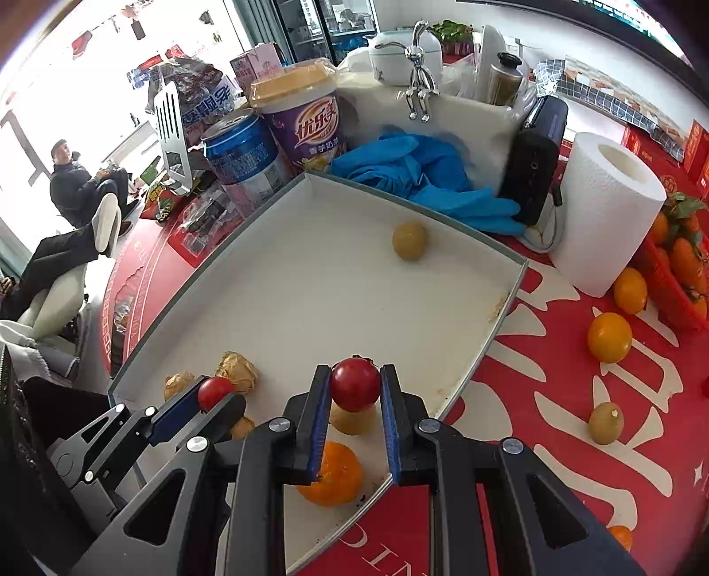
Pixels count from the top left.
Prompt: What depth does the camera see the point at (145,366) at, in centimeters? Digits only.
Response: 19

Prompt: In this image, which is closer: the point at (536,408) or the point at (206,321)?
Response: point at (536,408)

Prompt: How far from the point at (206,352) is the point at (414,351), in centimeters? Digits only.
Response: 16

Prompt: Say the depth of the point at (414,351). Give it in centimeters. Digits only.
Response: 17

